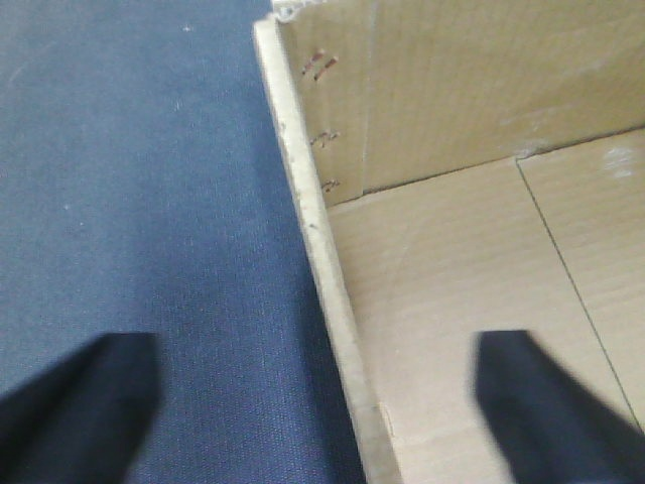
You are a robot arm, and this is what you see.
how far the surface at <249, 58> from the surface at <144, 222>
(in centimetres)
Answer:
16.9cm
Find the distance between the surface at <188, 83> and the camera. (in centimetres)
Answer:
43.0cm
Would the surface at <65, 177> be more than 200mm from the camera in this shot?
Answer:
yes
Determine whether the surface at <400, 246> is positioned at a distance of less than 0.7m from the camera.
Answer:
yes
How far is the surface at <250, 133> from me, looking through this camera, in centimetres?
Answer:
40.4cm
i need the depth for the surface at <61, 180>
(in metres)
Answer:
0.401m
